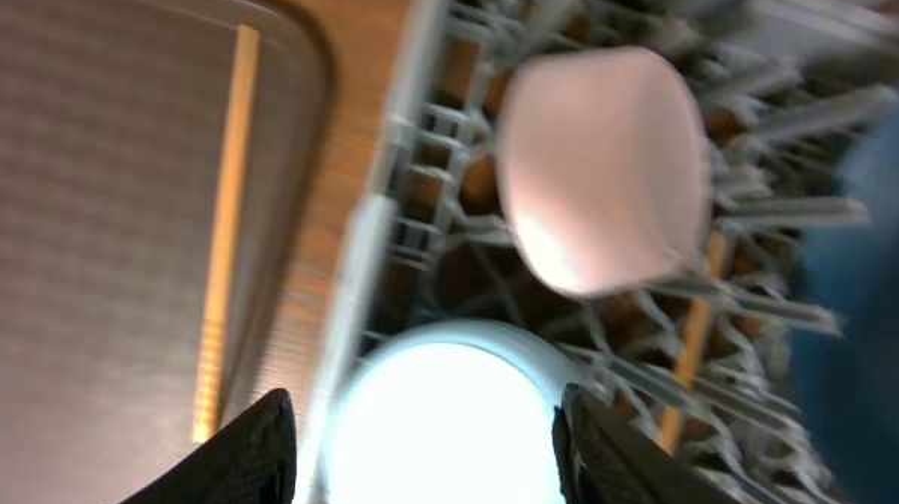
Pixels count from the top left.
**Question:** In photo terms, if a rope tied to the brown serving tray at (85, 65) is pulled rightwards, does the brown serving tray at (85, 65) move toward the centre or away from the centre?
**Answer:** toward the centre

**Question:** From the wrist camera's view, if the gripper slides right, is it moving away from or toward the thin wooden chopstick at (249, 39)?
**Answer:** away from

